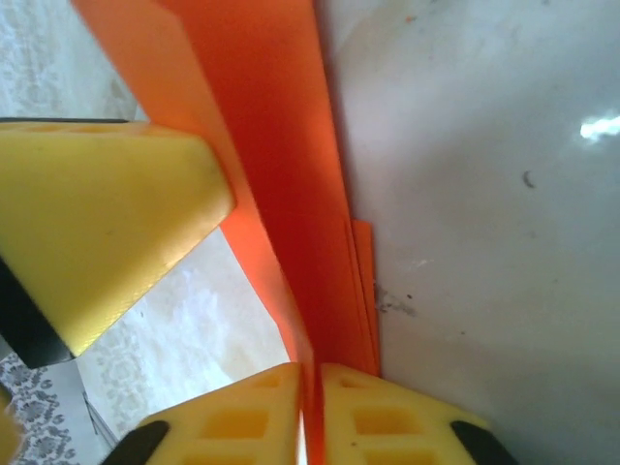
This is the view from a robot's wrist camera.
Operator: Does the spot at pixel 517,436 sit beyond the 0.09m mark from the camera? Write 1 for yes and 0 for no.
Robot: 0
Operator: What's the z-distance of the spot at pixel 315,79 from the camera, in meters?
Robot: 0.070m
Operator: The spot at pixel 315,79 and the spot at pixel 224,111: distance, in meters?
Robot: 0.019m
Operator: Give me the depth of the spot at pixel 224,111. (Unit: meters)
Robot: 0.074m
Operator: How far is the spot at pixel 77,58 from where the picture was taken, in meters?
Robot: 0.183m
